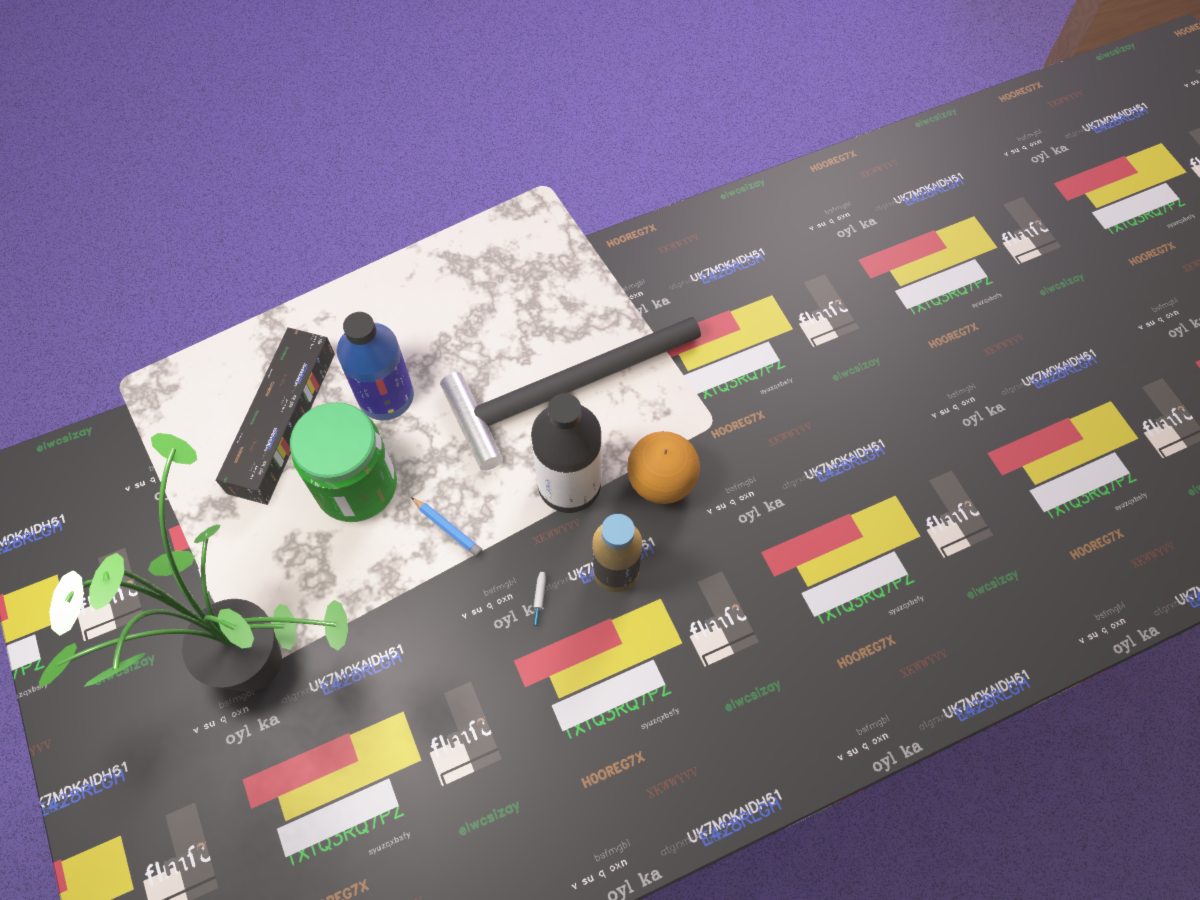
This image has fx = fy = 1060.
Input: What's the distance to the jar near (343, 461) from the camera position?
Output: 99.0 cm
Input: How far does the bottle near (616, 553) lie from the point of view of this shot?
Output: 97.2 cm
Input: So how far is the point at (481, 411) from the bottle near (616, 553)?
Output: 24.1 cm
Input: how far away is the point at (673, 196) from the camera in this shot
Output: 203.7 cm
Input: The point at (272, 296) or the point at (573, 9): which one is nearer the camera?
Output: the point at (272, 296)
